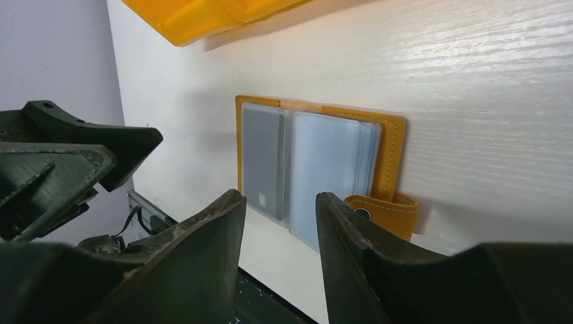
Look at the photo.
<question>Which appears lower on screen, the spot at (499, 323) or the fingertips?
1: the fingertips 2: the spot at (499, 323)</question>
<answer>2</answer>
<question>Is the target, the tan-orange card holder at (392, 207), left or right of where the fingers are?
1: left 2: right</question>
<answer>2</answer>
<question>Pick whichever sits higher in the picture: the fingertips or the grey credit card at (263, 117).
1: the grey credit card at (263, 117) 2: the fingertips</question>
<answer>1</answer>
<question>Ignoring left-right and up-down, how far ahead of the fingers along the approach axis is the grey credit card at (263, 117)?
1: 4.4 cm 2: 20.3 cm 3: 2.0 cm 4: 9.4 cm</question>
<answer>4</answer>
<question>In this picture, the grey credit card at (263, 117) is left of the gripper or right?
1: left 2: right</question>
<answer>1</answer>
